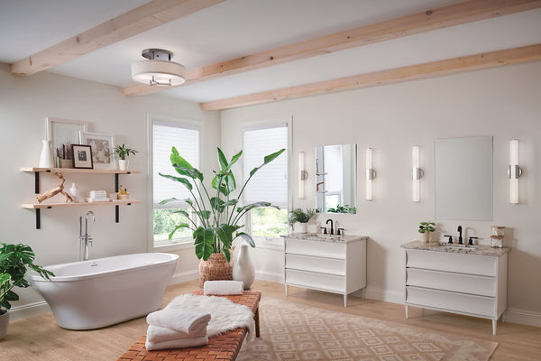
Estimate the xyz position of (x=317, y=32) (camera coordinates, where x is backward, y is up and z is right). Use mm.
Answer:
(-3146, 1168, 375)

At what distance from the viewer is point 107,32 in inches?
112

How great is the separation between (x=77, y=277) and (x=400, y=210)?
11.1ft

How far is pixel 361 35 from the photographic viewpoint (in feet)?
9.78

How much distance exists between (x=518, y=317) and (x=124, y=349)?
3.65 meters

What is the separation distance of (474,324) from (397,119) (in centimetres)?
228

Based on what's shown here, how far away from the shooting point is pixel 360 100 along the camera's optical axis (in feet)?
15.9

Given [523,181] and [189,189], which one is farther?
[189,189]

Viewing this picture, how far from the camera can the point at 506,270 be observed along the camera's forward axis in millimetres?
3854

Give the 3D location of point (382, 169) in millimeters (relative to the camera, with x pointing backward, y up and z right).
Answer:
(-4668, 132, 1320)

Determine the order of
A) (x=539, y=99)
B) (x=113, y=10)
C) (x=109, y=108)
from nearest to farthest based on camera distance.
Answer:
(x=113, y=10), (x=539, y=99), (x=109, y=108)

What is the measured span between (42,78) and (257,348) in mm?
3485

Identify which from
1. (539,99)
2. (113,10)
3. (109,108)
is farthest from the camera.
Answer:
(109,108)

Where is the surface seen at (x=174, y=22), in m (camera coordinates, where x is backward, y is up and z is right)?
(-2.92, 1.16, -0.71)

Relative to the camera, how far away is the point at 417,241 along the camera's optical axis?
4.31m

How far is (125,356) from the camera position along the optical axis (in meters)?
2.31

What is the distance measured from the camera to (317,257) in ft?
15.1

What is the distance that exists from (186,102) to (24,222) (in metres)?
2.62

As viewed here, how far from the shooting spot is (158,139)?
5363mm

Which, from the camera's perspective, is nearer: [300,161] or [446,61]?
[446,61]

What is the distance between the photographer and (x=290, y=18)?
2.87 meters

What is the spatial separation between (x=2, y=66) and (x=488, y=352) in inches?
200

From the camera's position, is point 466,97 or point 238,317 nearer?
point 238,317
